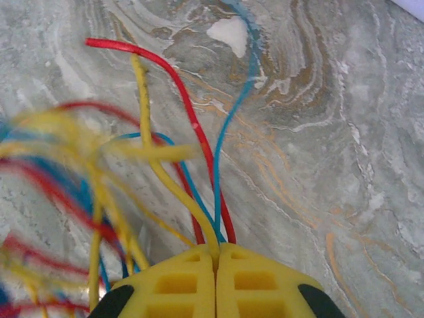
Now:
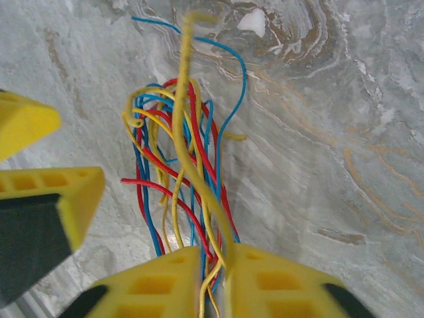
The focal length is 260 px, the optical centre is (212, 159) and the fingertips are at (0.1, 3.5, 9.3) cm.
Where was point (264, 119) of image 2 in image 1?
[229, 176]
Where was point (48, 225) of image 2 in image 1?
out of view
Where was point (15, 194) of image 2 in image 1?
out of view
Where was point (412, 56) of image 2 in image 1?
[405, 136]
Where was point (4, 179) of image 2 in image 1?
out of view
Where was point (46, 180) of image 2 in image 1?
out of view
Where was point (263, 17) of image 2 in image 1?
[245, 31]
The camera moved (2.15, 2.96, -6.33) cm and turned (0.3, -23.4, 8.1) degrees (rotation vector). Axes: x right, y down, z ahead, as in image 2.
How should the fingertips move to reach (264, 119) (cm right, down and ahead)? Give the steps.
In image 1: (229, 176)
Lens distortion: small
Without the rotation = (229, 176) rotated by (-0.3, 23.4, -8.1) degrees = (348, 168)
Shift in x = 348 - 264 = 84 px
Pixels from centre = 348 - 212 = 136 px
Depth = (focal length * move right - pixels from centre * move ahead) / shift = (260 * 2.15 - 136 * (-6.33)) / 84 = (559 - (-860.88)) / 84 = 1419.88 / 84 = 16.9 cm
Right of the camera = (x - centre x) * depth / focal length = (264 - 212) * 16.9 / 260 = 3.4 cm
Down from the camera = (y - centre y) * depth / focal length = (119 - 159) * 16.9 / 260 = -2.6 cm
From the fingertips = (right, down, depth) - fingertips = (3.4, -2.6, 16.9) - (0.1, 3.5, 9.3) = (3.3, -6.1, 7.6) cm
Between the fingers? no
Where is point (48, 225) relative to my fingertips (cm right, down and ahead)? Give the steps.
In image 1: out of view, so can't triangulate
Depth by eye ≈ 10.6 cm
Right of the camera = (x - centre x) * depth / focal length = (48 - 212) * 10.6 / 260 = -6.7 cm
Down from the camera = (y - centre y) * depth / focal length = (225 - 159) * 10.6 / 260 = 2.7 cm
From the fingertips = (right, down, depth) - fingertips = (-6.7, 2.7, 10.6) - (0.1, 3.5, 9.3) = (-6.8, -0.8, 1.3) cm
Between the fingers? no
